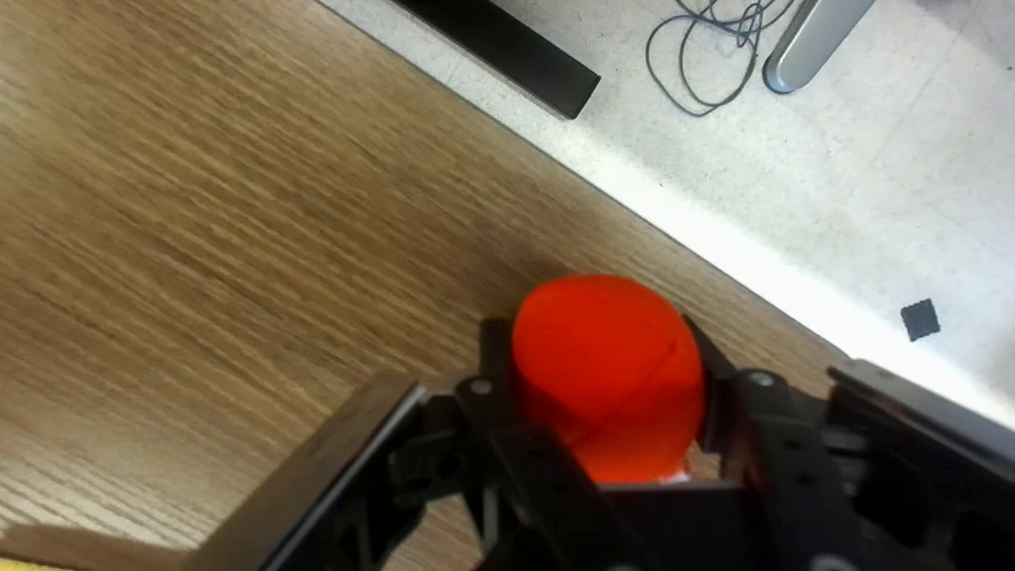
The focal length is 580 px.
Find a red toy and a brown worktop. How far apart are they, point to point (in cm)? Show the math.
Red toy: pixel (610, 381), depth ≈ 12.9 cm
Brown worktop: pixel (237, 199), depth ≈ 15.7 cm
Offset in the image plane ≈ 10.6 cm
Depth offset = 15.7 − 12.9 = 2.8 cm
Distance = √(offset in the image plane² + depth offset²) = √(10.6² + 2.8²) = 11.0 cm
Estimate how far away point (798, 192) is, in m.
0.896
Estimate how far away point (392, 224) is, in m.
0.161
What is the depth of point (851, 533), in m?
0.075
